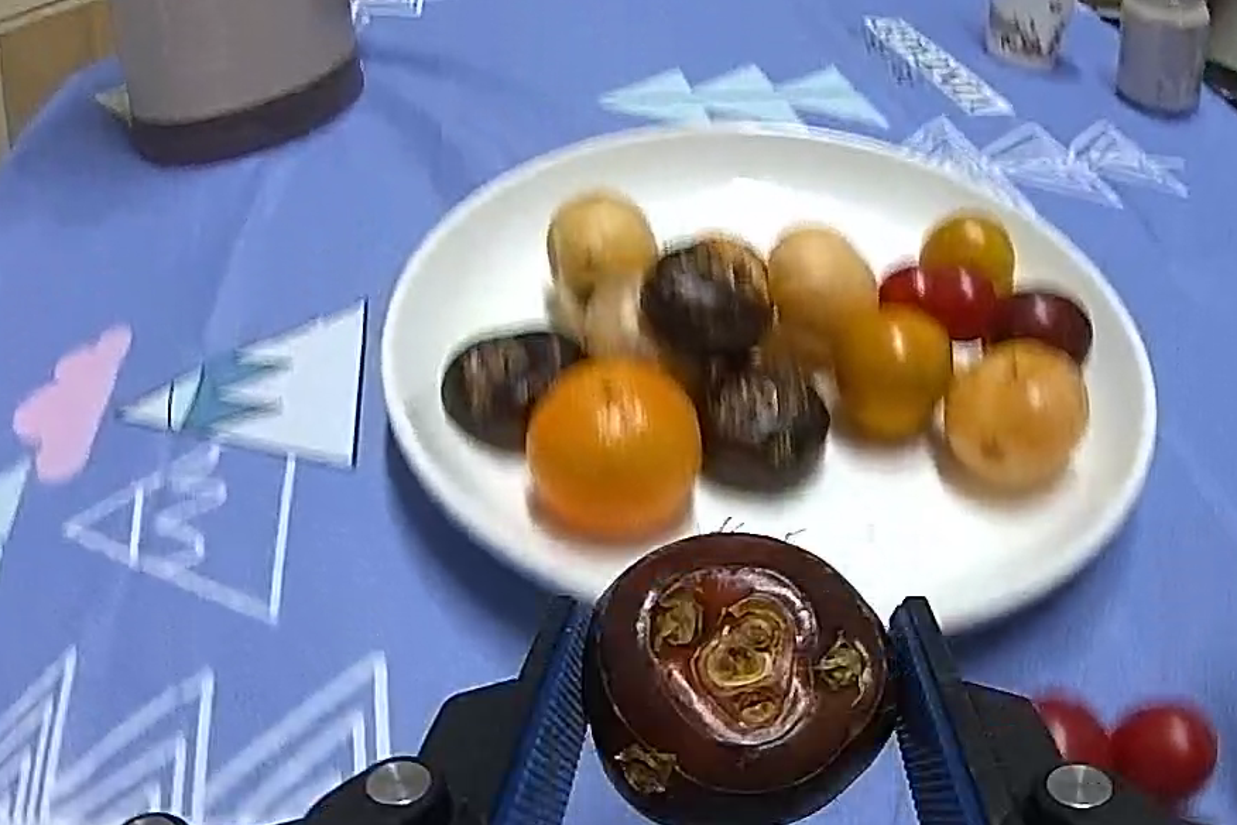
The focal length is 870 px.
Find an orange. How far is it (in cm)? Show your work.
Pixel: (616, 428)
Endpoints: (613, 359), (613, 538)
Apparent size = 538 - 359 = 179 px
Actual size: about 4.8 cm
Depth = focal length * actual size / apparent size = 870 * 4.8 / 179 = 23.3 cm
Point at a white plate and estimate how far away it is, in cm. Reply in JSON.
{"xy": [883, 519], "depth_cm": 25.5}
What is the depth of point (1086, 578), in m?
0.250
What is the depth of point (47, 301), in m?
0.316
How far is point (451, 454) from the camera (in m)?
0.243
